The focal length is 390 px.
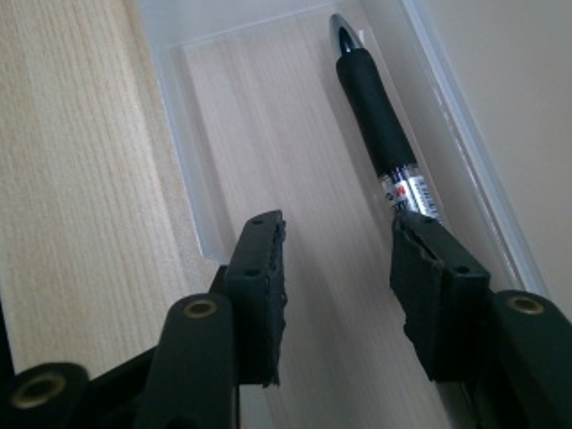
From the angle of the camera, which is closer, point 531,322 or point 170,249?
point 531,322

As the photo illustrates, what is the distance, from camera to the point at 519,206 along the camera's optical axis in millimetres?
114

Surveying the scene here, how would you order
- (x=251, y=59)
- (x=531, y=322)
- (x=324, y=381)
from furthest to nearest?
(x=251, y=59), (x=324, y=381), (x=531, y=322)

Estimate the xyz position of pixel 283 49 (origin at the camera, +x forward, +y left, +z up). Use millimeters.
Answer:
(128, 1, 54)

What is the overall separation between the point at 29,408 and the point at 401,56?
0.13 m

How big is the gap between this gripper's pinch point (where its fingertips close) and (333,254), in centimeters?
0.6

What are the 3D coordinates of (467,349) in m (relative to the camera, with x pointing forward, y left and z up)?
(0.070, -0.033, -0.025)

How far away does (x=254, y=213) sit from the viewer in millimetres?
117

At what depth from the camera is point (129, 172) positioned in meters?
0.12

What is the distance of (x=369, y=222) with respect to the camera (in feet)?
0.38

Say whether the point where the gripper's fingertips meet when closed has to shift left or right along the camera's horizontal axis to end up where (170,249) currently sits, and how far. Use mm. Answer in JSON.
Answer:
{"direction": "left", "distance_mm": 48}

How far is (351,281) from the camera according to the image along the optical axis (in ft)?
0.37

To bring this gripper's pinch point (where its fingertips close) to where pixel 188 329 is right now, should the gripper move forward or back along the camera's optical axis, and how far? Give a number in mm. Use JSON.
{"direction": "back", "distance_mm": 48}

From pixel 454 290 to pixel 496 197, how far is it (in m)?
0.06

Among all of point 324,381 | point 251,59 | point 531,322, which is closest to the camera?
point 531,322

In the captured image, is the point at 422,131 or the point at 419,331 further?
the point at 422,131

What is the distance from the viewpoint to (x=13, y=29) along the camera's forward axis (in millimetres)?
133

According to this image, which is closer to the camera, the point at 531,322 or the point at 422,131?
the point at 531,322

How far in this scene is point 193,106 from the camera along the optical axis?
0.12 metres

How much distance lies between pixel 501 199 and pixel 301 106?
0.224 ft

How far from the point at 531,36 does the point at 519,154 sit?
0.04 metres

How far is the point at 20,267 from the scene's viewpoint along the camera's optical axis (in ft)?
0.38

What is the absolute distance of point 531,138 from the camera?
0.12 meters

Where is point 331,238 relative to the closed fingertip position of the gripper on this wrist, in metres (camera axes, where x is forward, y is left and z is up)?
(0.002, 0.001, -0.001)

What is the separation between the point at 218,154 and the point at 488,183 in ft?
0.27

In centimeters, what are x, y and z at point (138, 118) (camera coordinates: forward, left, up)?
(12.4, 4.6, 3.0)

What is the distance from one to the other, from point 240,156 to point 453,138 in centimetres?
6.7
